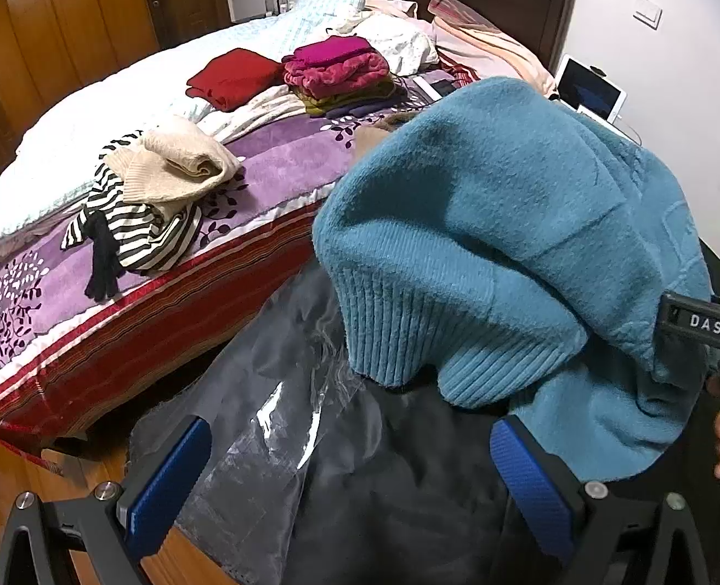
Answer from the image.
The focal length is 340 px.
Report the depth value at point (x=97, y=220). Measure in millimeters. Use a full sentence.
Answer: The camera depth at point (x=97, y=220) is 600 mm.
Looking at this photo, what's the depth of the folded red garment at (x=231, y=79)? Measure in millimeters. Use a full sentence.
Answer: The camera is separated from the folded red garment at (x=231, y=79) by 855 mm.
What depth would a depth sensor at the camera report for the teal knit sweater at (x=511, y=254)? Measure in millimeters. Use a full sentence.
Answer: The teal knit sweater at (x=511, y=254) appears at a camera distance of 177 mm.
What's the 3D distance the teal knit sweater at (x=511, y=254) to the bed at (x=275, y=166)? Measure in millimeters. Use a full sentence.
Answer: The segment joining the teal knit sweater at (x=511, y=254) and the bed at (x=275, y=166) has a length of 721 mm.
